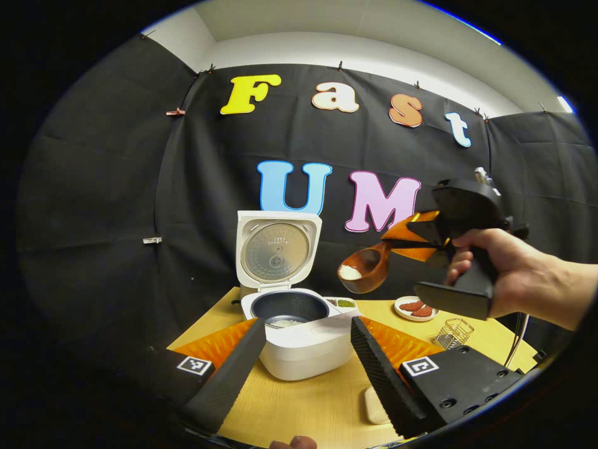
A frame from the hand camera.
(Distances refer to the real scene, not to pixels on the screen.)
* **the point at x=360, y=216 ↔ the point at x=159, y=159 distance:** 102.2 centimeters
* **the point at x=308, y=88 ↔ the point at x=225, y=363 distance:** 108.8 centimeters
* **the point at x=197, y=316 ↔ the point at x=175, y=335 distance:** 24.4 centimeters
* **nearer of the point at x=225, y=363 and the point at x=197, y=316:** the point at x=225, y=363
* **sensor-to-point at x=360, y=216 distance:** 82.9 centimeters
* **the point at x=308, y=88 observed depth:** 76.4 centimeters
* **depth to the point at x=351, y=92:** 74.5 centimeters
